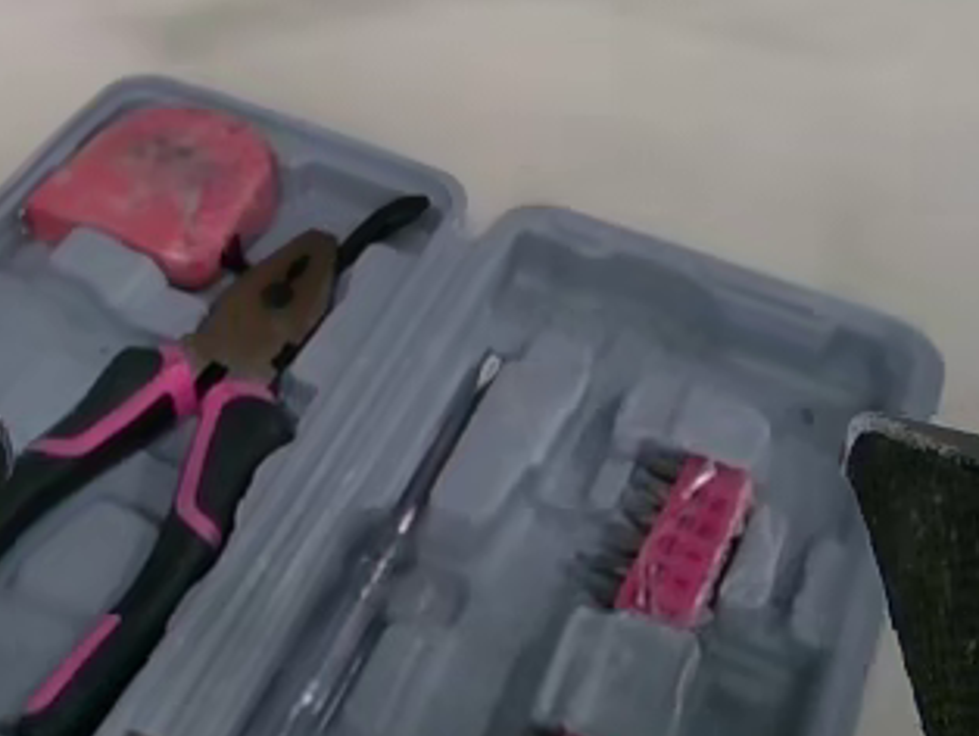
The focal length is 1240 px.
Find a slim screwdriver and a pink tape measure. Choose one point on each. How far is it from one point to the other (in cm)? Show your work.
Slim screwdriver: at (394, 553), depth ≈ 28.0 cm
Pink tape measure: at (141, 188), depth ≈ 34.5 cm
Gap in the image plane ≈ 11.4 cm
Depth gap = 34.5 - 28.0 = 6.5 cm
Total distance = √(gap in the image plane² + depth gap²) = √(11.4² + 6.5²) = 13.1 cm
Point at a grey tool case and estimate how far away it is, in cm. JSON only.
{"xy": [784, 347], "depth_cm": 31.9}
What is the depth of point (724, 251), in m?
0.357
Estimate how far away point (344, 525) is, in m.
0.279
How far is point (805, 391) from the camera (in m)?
0.312
